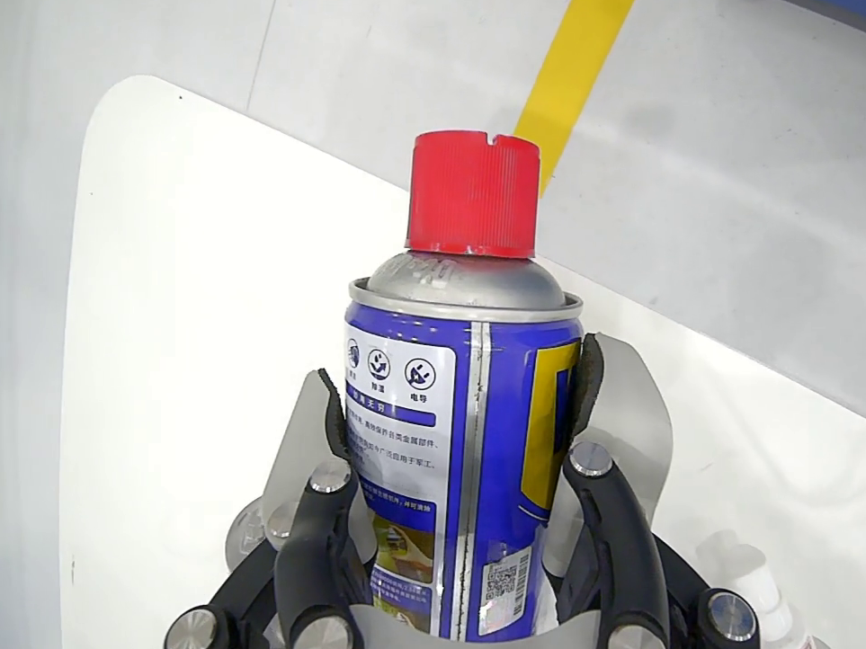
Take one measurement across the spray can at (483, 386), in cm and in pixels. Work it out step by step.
Actual size ≈ 5.2 cm
Edge pixels: (346, 369), (569, 398)
Size in the image = sqrt((569 - 346)^2 + (398 - 369)^2) = 225 px
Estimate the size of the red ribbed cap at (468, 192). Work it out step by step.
Actual size ≈ 3.0 cm
Edge pixels: (410, 188), (536, 197)
Size in the image = sqrt((536 - 410)^2 + (197 - 188)^2) = 126 px
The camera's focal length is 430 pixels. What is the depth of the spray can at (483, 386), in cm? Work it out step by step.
Depth = focal length * actual size / size in the image = 430 * 5.2 / 225 = 9.9 cm
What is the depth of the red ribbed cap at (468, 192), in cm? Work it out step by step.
Depth = focal length * actual size / size in the image = 430 * 3.0 / 126 = 10.2 cm
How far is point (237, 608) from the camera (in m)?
0.076
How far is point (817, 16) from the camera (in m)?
0.633
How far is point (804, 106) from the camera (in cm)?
67.8
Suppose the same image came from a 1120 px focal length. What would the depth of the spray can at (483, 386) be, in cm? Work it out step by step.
Depth = focal length * actual size / size in the image = 1120 * 5.2 / 225 = 25.9 cm
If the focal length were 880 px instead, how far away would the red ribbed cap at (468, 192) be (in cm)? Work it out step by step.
Depth = focal length * actual size / size in the image = 880 * 3.0 / 126 = 21.0 cm
